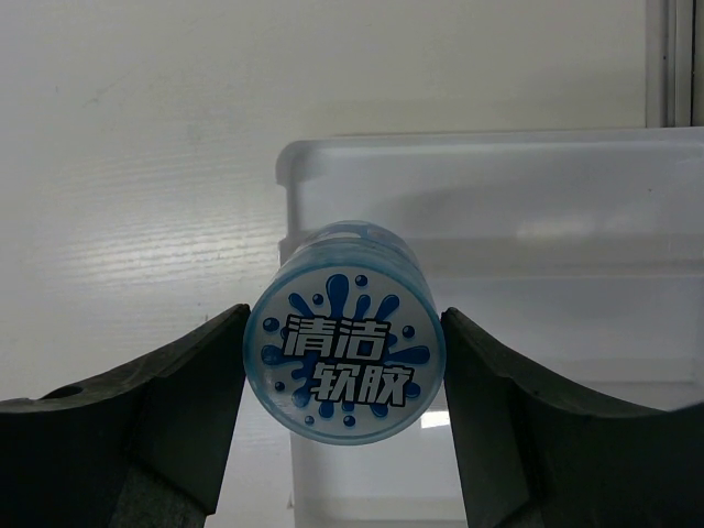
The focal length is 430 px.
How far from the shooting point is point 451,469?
29.6 centimetres

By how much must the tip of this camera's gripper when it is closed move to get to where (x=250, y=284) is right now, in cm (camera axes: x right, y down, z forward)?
(-6.8, -0.4, 13.6)

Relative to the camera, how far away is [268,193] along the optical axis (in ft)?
0.91

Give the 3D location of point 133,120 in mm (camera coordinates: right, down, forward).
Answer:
(-145, -89, 272)

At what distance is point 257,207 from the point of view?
10.93 inches

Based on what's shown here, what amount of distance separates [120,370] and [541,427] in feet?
0.27

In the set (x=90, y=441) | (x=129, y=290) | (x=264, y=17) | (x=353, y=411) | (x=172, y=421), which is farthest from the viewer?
(x=129, y=290)

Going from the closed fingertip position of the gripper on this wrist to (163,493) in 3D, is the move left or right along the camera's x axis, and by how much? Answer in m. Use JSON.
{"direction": "left", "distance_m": 0.033}

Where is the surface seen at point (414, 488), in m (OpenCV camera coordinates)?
(0.037, 0.159, 0.300)

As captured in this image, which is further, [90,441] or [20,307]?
[20,307]

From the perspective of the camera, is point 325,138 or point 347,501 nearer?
point 325,138

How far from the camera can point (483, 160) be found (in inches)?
10.46

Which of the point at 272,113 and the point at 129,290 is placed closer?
the point at 272,113

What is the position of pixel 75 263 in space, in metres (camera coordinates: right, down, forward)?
(-0.194, 0.002, 0.289)

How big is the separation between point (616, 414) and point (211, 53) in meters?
0.28

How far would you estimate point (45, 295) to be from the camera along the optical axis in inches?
11.55

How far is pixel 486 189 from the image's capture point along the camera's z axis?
268mm

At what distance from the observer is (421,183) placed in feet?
0.89

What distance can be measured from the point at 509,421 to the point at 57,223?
0.31 m

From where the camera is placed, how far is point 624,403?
0.244 ft

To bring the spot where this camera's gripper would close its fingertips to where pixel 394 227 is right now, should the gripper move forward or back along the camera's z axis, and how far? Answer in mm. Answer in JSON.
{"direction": "forward", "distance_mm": 126}

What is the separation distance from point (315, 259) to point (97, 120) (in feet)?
0.77

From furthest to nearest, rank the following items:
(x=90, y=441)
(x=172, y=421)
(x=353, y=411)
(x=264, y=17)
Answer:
(x=264, y=17) → (x=353, y=411) → (x=172, y=421) → (x=90, y=441)

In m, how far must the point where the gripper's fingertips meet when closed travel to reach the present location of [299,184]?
0.15

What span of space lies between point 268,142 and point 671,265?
0.26 m

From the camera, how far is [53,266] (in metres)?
0.29

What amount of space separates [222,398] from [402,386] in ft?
0.17
